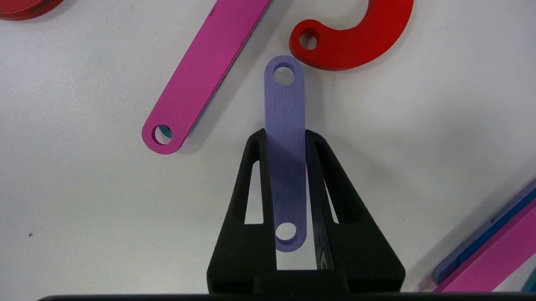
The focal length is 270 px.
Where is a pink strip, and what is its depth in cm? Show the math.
Position in the image: (205, 71)
Edges: (183, 57), (222, 81)
Apparent size = sqrt((222 - 183)^2 + (81 - 57)^2) = 46 px
Actual size: about 2.1 cm
Depth = focal length * actual size / apparent size = 270 * 2.1 / 46 = 12.3 cm
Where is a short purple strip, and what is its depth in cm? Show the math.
Position in the image: (285, 125)
Edges: (284, 55), (286, 252)
Apparent size = sqrt((286 - 284)^2 + (252 - 55)^2) = 197 px
Actual size: about 8.9 cm
Depth = focal length * actual size / apparent size = 270 * 8.9 / 197 = 12.2 cm
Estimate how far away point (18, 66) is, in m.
0.131
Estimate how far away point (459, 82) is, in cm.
13.9
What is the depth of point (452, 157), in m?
0.144
